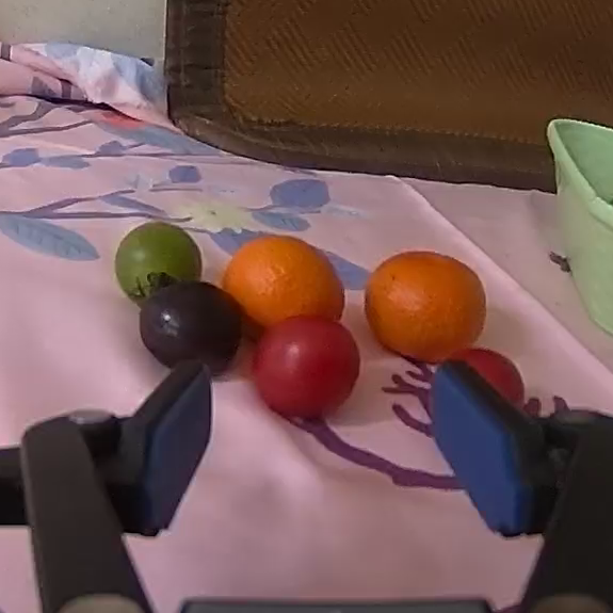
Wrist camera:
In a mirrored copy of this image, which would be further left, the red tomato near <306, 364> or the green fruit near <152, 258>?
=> the red tomato
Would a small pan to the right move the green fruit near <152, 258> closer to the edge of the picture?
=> yes
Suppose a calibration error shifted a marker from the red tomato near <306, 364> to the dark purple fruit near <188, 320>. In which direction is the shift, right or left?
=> left
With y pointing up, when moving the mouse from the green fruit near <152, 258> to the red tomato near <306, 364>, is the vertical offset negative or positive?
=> negative
